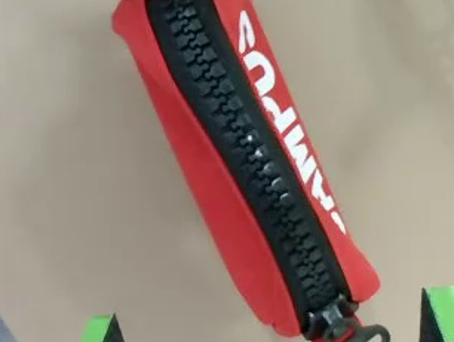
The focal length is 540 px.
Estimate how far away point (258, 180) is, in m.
0.230
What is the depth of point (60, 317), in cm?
33.7
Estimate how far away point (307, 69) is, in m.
0.332
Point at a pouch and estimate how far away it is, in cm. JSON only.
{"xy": [244, 143], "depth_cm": 22.6}
